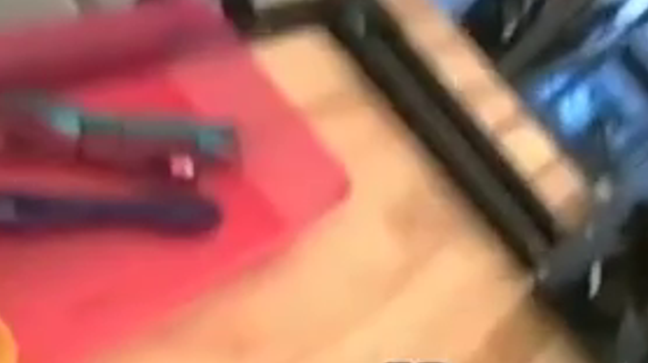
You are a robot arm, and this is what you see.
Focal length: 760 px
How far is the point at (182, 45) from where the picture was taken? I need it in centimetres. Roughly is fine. 57 cm, roughly.
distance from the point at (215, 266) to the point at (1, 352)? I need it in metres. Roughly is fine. Looks like 0.18 m.
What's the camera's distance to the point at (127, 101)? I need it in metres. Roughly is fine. I'd say 0.55 m.
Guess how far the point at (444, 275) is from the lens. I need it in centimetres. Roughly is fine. Depth: 61 cm.
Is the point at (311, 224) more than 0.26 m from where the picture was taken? yes
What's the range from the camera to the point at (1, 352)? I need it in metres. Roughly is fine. The depth is 0.34 m.
